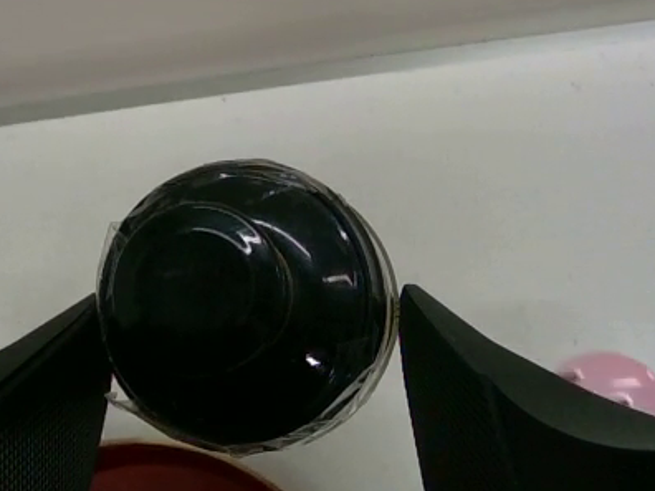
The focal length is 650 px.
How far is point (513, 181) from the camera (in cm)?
40.4
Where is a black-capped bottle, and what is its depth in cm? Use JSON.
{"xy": [243, 288], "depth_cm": 11.6}
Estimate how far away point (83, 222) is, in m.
0.484
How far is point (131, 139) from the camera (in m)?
0.511
